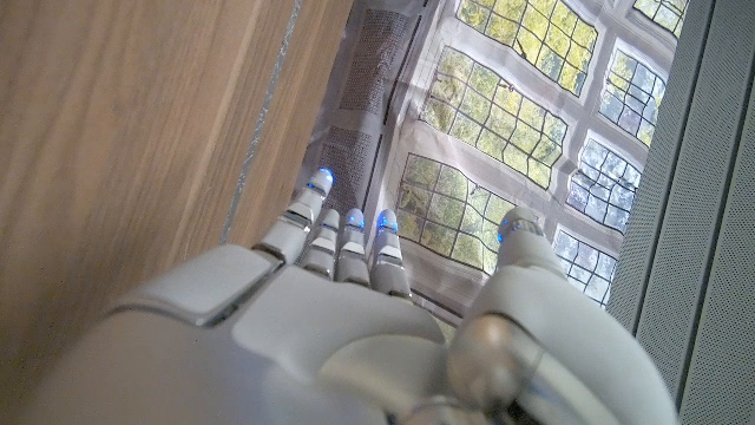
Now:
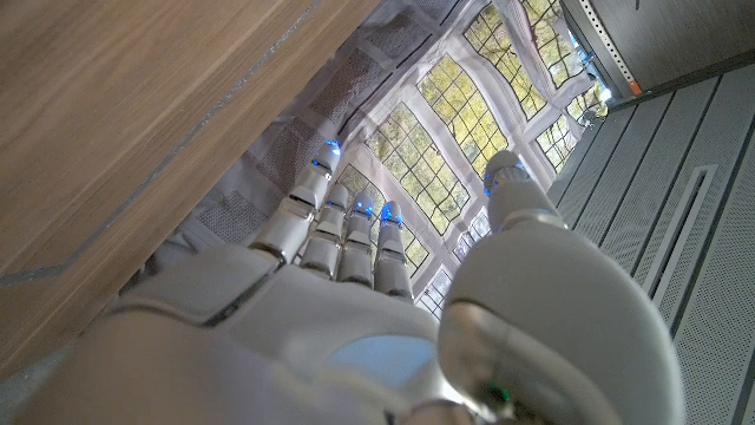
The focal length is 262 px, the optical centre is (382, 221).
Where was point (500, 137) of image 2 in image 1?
[584, 28]
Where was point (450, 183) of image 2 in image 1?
[537, 120]
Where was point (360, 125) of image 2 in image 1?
[406, 101]
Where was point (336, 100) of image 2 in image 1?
[368, 85]
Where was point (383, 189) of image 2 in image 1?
[461, 165]
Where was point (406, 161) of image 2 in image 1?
[475, 117]
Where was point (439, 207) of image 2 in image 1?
[532, 155]
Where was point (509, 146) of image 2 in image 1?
[599, 35]
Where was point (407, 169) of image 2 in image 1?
[480, 127]
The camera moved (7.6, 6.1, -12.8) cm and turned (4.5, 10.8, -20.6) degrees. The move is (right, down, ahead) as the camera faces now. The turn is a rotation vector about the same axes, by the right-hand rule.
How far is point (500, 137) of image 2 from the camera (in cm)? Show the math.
In image 1: (584, 28)
Lens distortion: small, but non-square pixels can throw off triangulation
Estimated depth ≈ 88.2 cm
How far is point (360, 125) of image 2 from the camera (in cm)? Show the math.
In image 1: (406, 101)
Lens distortion: small, but non-square pixels can throw off triangulation
Estimated depth ≈ 69.4 cm
